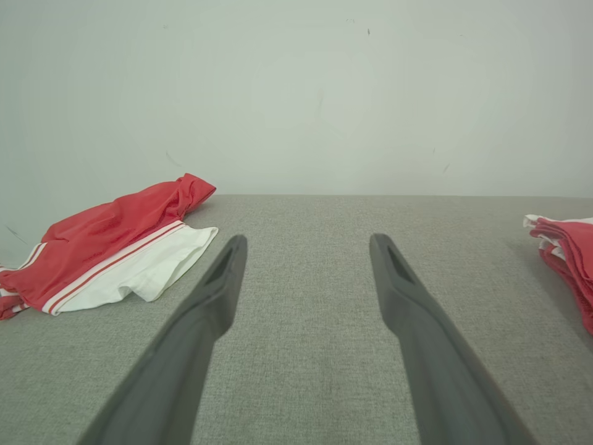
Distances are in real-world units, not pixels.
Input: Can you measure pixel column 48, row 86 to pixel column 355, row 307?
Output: 74.8 centimetres.
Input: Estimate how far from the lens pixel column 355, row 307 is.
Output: 25.5 centimetres.
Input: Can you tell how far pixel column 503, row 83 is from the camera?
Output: 55.2 centimetres.
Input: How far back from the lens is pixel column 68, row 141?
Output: 65.7 centimetres.
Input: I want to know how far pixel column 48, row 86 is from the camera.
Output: 61.3 centimetres.
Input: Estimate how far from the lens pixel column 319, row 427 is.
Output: 17.9 centimetres.
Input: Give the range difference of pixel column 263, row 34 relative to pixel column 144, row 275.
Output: 27.4 centimetres.
